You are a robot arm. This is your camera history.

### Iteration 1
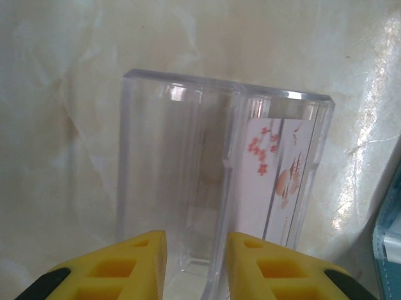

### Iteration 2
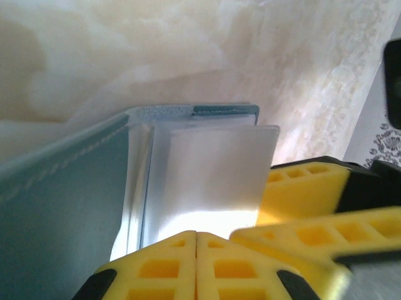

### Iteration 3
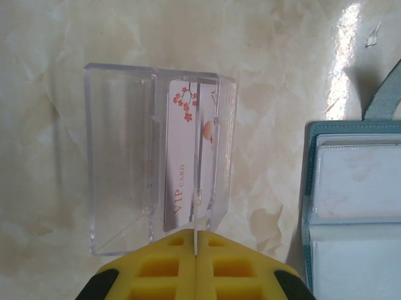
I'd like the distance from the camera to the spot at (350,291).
~19.2 cm

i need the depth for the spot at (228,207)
~20.1 cm

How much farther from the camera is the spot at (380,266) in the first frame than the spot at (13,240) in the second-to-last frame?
7.1 cm

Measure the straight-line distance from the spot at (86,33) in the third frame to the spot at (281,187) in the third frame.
~18.3 cm

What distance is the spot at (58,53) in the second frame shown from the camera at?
~6.4 cm

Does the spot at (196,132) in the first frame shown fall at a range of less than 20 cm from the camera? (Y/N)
Y

